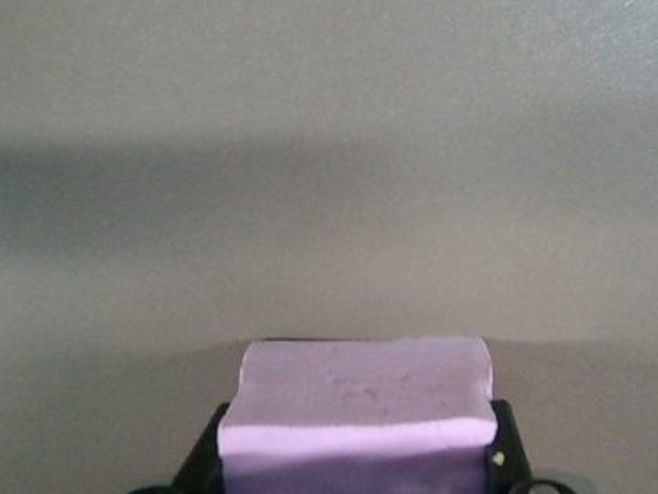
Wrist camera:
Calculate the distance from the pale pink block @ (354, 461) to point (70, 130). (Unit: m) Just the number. 0.116
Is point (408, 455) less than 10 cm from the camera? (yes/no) no
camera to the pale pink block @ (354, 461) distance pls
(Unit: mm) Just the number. 137
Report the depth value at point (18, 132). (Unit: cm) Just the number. 19.2
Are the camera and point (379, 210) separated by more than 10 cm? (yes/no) yes
